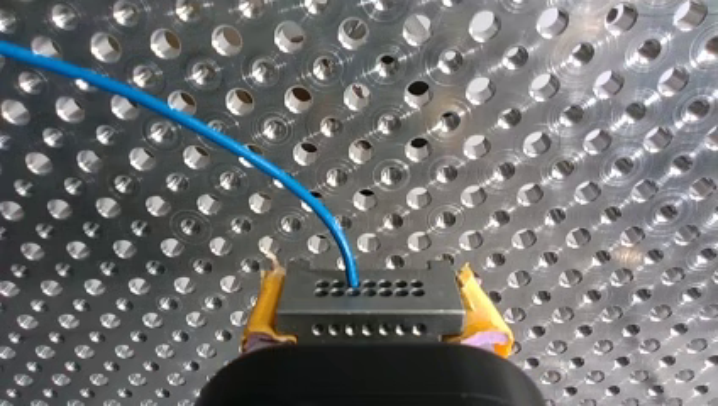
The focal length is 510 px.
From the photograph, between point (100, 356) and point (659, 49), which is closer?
point (659, 49)

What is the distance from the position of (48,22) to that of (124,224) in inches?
3.03

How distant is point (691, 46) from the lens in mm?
157

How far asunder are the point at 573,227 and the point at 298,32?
0.122 meters

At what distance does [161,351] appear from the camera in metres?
0.247

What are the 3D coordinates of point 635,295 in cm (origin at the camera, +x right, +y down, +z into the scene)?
(11.3, 3.2, 21.0)

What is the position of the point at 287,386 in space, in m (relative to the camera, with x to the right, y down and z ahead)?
(-0.011, 0.025, 0.076)

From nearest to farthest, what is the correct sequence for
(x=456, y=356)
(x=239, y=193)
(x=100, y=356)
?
(x=456, y=356)
(x=239, y=193)
(x=100, y=356)

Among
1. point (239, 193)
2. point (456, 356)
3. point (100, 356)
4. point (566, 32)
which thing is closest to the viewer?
point (456, 356)

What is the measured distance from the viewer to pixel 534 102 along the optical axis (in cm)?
16.8

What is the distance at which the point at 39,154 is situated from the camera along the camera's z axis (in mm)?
190

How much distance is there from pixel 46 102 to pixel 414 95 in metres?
0.126

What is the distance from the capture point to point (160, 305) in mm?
227

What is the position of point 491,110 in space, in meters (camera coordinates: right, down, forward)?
(0.044, -0.036, 0.171)

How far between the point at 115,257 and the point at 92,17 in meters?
0.097

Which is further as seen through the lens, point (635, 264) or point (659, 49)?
point (635, 264)

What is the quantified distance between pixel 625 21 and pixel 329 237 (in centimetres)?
12.4

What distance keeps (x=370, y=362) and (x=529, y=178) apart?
0.125 metres

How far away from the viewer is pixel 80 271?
219 mm

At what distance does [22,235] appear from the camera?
20.9 cm

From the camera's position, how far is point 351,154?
0.182 meters

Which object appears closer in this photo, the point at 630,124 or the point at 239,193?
the point at 630,124

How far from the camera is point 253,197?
195 millimetres
